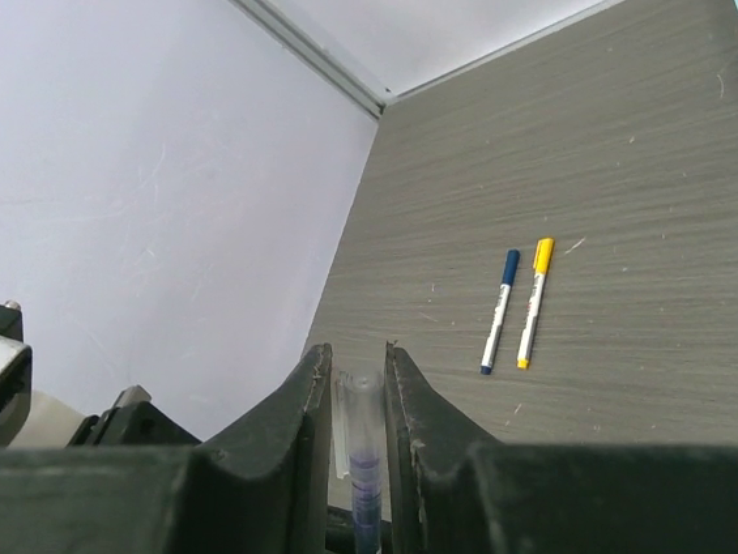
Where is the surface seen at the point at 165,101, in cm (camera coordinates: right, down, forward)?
(-29.4, -25.3, 74.1)

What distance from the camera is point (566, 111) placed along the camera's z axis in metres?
0.600

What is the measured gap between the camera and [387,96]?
955mm

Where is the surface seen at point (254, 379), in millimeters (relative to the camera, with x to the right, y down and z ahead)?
(-183, 163, 809)

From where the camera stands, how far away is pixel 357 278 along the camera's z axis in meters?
0.760

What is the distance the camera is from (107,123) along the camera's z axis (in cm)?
68.8

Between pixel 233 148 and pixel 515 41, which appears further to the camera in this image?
pixel 233 148

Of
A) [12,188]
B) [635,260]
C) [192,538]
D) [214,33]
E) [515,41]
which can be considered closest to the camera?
[192,538]

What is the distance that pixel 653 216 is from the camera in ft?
1.531

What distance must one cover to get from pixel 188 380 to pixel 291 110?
47.6cm

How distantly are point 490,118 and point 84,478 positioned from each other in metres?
0.722

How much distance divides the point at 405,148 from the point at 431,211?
0.534 ft

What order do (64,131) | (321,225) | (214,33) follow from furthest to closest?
(321,225), (214,33), (64,131)

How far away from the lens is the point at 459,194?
26.57 inches

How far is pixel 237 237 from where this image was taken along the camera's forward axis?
804 mm

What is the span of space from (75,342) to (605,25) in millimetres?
760

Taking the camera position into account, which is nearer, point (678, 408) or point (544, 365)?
point (678, 408)

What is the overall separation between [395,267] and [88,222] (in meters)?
0.410

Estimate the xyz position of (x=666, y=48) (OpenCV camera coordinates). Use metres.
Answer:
(0.308, -0.235, 0.536)

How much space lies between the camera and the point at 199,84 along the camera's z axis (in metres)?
0.775

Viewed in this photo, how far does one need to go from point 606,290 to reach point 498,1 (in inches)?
18.13

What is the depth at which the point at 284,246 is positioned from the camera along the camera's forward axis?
856 mm

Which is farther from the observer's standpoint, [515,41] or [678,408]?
[515,41]
